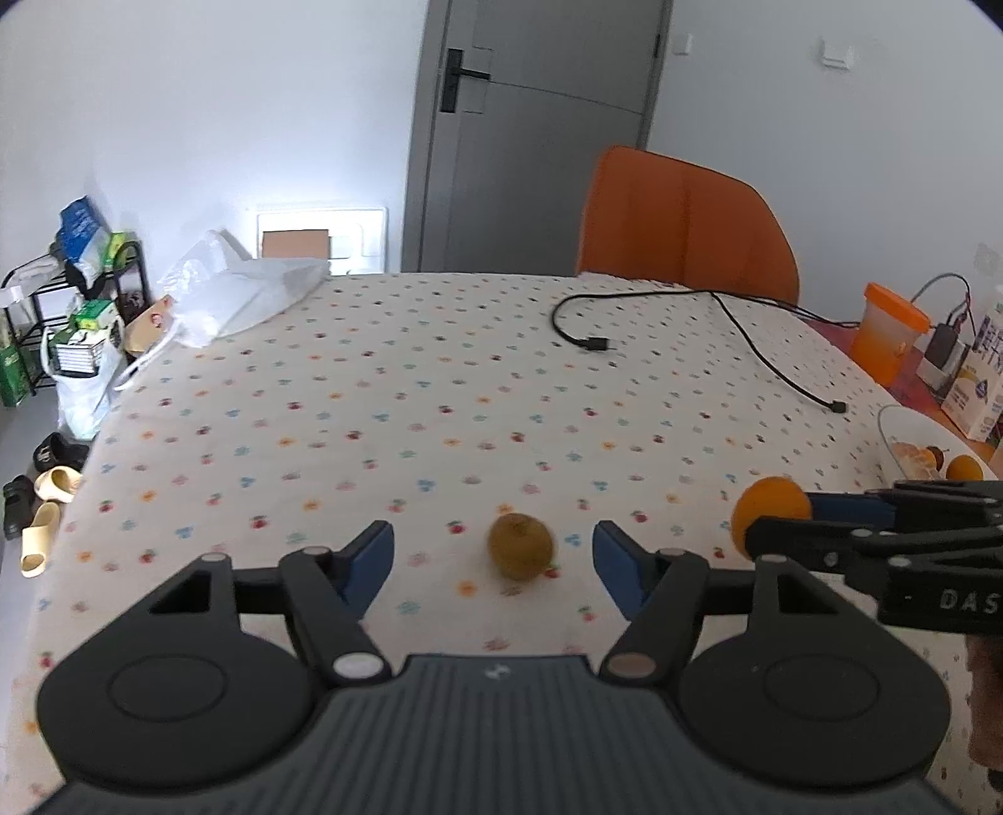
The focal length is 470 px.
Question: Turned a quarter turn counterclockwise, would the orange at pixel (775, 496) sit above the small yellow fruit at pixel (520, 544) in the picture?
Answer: Yes

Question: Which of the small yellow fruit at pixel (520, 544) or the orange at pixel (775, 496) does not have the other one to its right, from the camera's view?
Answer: The orange

